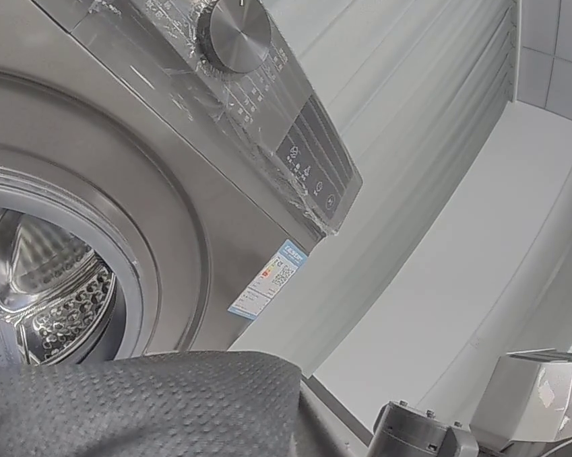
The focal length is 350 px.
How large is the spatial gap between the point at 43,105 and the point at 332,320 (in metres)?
2.153

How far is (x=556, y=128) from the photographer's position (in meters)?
2.426

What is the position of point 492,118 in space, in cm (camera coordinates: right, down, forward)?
(166.7, -84.9, 251.1)

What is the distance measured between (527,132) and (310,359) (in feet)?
8.035

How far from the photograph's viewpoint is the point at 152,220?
0.942 ft

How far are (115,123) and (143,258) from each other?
132 mm

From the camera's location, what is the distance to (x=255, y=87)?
0.269m

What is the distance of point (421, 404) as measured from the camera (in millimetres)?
2193

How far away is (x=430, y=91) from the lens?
5.205 ft

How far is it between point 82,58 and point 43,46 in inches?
0.98

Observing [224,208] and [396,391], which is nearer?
[224,208]

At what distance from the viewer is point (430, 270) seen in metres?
2.428

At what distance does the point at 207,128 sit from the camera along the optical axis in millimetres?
261

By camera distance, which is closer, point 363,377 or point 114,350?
point 114,350

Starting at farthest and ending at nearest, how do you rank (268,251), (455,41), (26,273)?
(455,41) → (26,273) → (268,251)

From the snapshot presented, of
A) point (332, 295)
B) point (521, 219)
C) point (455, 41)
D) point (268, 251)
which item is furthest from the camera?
point (521, 219)

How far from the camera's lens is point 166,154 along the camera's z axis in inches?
9.85

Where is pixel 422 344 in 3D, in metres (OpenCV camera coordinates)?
(0.932, 0.801, 2.288)

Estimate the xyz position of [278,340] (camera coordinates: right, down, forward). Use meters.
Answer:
(-0.036, 0.612, 1.881)

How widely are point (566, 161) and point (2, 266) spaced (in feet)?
10.819

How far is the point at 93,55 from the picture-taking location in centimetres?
17.9

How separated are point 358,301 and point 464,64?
61.91 inches

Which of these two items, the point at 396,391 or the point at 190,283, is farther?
the point at 396,391
